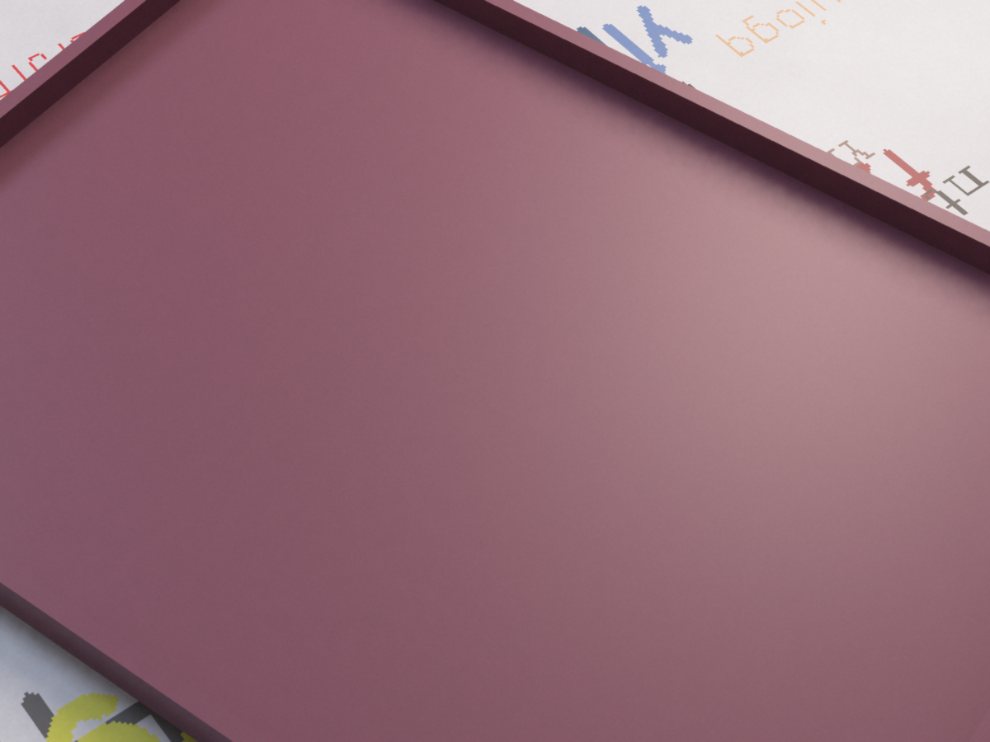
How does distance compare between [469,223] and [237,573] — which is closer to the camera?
[237,573]

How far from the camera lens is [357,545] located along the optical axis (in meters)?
0.339

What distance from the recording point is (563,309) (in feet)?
1.227

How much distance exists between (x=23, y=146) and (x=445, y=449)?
119 millimetres

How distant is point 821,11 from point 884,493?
13.6cm

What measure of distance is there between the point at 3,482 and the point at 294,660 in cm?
6.6

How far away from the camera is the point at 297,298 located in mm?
374

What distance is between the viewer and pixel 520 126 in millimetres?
405

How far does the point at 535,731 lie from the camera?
317 mm

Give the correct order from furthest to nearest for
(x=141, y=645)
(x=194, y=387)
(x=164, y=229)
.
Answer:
(x=164, y=229)
(x=194, y=387)
(x=141, y=645)

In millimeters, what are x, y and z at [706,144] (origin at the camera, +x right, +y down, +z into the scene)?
(45, -49, 403)

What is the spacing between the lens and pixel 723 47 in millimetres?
426

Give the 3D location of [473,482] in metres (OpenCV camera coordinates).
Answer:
(-0.004, 0.021, 0.348)

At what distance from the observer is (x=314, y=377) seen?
36.2 centimetres

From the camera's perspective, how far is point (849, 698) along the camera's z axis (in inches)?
12.70

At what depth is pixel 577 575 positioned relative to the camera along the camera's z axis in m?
0.336

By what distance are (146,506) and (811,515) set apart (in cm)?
12.2

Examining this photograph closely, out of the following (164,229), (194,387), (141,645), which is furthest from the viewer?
(164,229)

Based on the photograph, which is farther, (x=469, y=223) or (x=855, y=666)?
(x=469, y=223)

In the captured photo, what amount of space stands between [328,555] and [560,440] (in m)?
0.050

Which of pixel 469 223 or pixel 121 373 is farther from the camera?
pixel 469 223

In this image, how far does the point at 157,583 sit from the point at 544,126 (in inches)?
5.33

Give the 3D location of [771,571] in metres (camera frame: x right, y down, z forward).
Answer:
(0.050, 0.036, 0.338)
